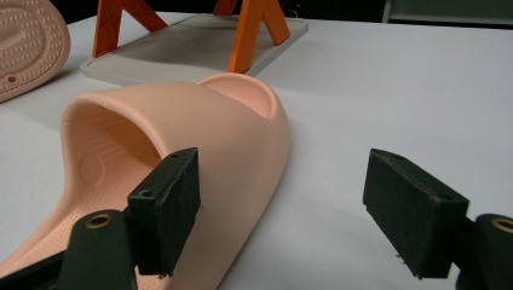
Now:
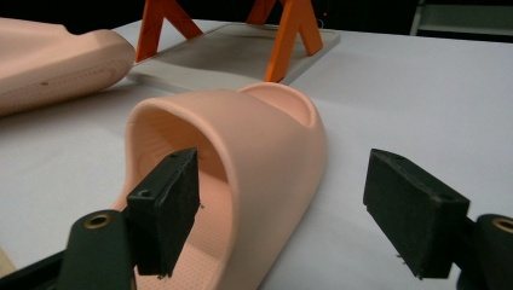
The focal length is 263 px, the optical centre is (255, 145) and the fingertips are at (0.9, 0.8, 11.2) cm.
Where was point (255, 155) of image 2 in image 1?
[203, 150]
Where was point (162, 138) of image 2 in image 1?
[109, 137]
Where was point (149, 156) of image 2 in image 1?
[93, 156]
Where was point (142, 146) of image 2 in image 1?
[83, 146]
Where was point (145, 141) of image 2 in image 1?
[87, 141]
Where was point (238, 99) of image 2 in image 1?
[190, 92]
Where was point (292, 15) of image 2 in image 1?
[253, 4]
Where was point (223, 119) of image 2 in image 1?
[166, 113]
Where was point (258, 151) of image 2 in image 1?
[206, 146]
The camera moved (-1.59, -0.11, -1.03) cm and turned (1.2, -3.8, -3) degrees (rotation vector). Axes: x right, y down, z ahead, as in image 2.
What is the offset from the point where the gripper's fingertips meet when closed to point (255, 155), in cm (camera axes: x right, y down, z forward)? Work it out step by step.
Match in image 1: (203, 150)
Lens distortion: small
Without the rotation = (203, 150) rotated by (-1.2, 3.8, 3) degrees = (221, 153)
Parallax in x = 221 − 255 = -34 px
Pixels from centre = 221 − 255 = -34 px
Depth = (focal length × move right − pixels from centre × move ahead) ÷ parallax = (263 × (-1.59) − (-34) × (-1.03)) ÷ (-34) = (-418.17 − 35.02) ÷ (-34) = -453.19 ÷ (-34) = 13.3 cm
Right of the camera = (x − centre x) × depth ÷ focal length = (255 − 255) × 13.3 ÷ 263 = 0.0 cm
Down from the camera = (y − centre y) × depth ÷ focal length = (155 − 145) × 13.3 ÷ 263 = 0.5 cm
Offset = (right, down, depth) − fingertips = (0.0, 0.5, 13.3) − (0.9, 0.8, 11.2) = (-0.9, -0.3, 2.1) cm
Between the fingers? no
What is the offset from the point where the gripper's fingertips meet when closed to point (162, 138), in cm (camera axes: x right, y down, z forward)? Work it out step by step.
Match in image 1: (109, 137)
Lens distortion: small
Without the rotation = (109, 137) rotated by (-1.2, 3.8, 3) degrees = (132, 136)
Parallax in x = 132 − 162 = -30 px
Pixels from centre = 132 − 255 = -123 px
Depth = (focal length × move right − pixels from centre × move ahead) ÷ parallax = (263 × (-1.59) − (-123) × (-1.03)) ÷ (-30) = (-418.17 − 126.69) ÷ (-30) = -544.86 ÷ (-30) = 18.2 cm
Right of the camera = (x − centre x) × depth ÷ focal length = (162 − 255) × 18.2 ÷ 263 = -6.4 cm
Down from the camera = (y − centre y) × depth ÷ focal length = (138 − 145) × 18.2 ÷ 263 = -0.5 cm
Offset = (right, down, depth) − fingertips = (-6.4, -0.5, 18.2) − (0.9, 0.8, 11.2) = (-7.3, -1.3, 7.0) cm
Between the fingers? no
